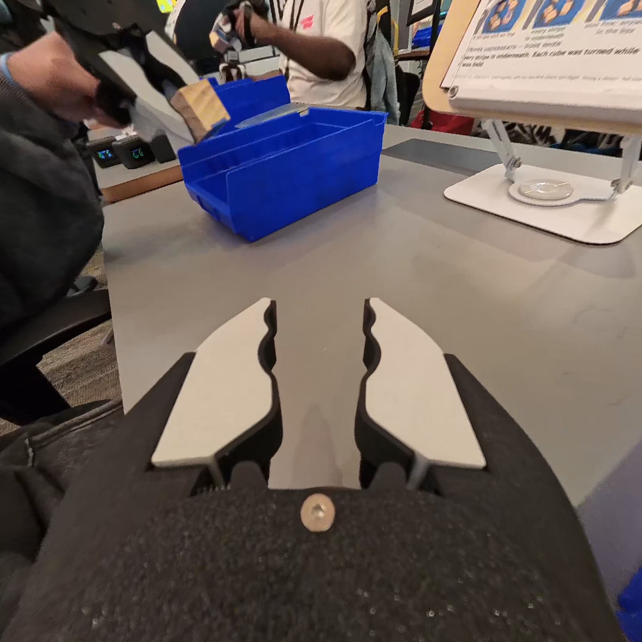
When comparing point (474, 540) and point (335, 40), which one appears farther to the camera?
point (335, 40)

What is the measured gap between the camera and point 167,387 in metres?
0.079

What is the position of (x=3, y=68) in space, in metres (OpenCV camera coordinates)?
(-0.318, -0.252, 0.277)

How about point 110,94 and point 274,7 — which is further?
point 274,7

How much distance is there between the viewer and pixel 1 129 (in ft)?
0.951

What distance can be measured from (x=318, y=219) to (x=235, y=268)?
0.161m

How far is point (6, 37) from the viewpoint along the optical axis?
32.6 centimetres

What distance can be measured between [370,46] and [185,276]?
1.377 meters

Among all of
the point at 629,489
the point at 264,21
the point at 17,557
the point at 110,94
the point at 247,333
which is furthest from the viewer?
the point at 264,21

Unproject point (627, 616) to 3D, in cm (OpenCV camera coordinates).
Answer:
(11.2, 10.8, 10.1)

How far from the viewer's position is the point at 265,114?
0.794 meters

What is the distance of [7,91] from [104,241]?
9.58 inches

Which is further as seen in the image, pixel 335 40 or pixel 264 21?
pixel 335 40

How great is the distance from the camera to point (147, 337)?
30.5 cm

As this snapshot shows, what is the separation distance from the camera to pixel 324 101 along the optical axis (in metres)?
1.190

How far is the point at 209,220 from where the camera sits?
495mm

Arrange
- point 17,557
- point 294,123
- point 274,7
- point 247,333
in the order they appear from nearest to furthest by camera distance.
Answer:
1. point 247,333
2. point 17,557
3. point 294,123
4. point 274,7

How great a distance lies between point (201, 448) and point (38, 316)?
0.475m

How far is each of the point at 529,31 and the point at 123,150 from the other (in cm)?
82.7

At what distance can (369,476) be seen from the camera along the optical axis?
18.0 cm

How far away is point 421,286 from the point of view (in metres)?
0.299

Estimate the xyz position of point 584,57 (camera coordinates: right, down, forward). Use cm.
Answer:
(23.4, -23.5, 24.6)

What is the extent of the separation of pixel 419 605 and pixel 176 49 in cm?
45.7
